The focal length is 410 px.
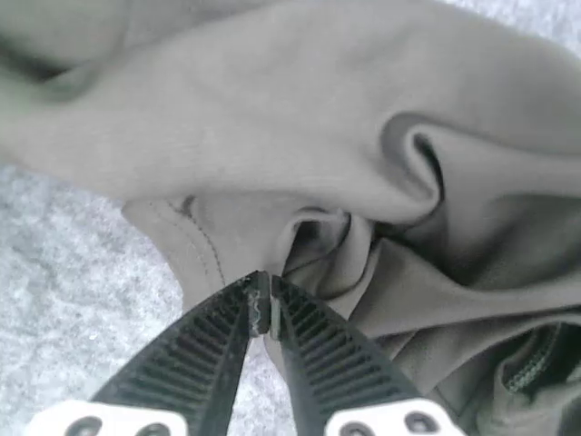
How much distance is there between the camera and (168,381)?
96 mm

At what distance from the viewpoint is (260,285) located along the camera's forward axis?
140mm

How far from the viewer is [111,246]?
0.513 ft

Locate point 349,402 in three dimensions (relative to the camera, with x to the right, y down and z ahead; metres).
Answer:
(0.012, 0.042, 0.094)

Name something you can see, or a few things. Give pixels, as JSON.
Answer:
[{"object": "olive shirt", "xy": [317, 136]}]

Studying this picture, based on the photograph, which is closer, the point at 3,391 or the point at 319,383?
the point at 319,383

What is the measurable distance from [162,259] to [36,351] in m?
0.067

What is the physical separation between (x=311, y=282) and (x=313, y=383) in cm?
6.5

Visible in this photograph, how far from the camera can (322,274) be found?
16.3 centimetres

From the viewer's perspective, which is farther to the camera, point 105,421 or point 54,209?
point 54,209

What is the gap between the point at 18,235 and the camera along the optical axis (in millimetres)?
152

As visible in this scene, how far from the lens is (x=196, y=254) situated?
0.540 feet

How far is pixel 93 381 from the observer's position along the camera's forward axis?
0.174 meters

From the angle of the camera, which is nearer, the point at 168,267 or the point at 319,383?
the point at 319,383

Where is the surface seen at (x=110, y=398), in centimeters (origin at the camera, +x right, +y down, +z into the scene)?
(-4.1, 3.9, 8.9)

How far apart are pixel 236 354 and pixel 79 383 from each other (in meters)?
0.101

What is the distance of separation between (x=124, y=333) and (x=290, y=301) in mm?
78

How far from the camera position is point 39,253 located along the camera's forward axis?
0.509 ft
